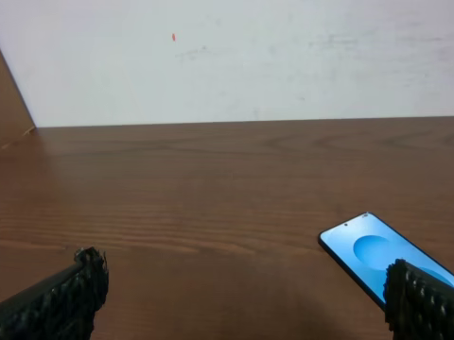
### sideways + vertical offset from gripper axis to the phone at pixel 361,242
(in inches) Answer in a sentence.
Shift 4.7 inches right and 5.1 inches down.

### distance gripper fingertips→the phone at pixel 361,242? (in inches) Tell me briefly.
Roughly 9.8 inches.

